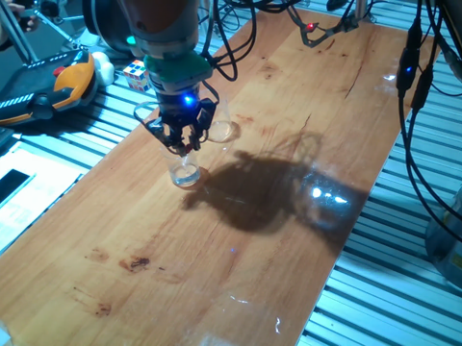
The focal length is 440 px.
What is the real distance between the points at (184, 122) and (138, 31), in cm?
21.6
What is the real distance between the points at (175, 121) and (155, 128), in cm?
3.8
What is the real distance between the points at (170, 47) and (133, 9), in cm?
7.7
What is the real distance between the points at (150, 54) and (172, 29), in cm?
6.4
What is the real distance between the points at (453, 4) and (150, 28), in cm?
41.3
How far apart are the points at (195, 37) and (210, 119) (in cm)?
20.1
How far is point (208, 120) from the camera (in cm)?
86.7
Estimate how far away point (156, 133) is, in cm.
80.7
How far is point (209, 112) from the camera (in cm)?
85.7
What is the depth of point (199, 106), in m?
0.832
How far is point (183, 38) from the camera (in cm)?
67.0
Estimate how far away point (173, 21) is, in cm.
63.7
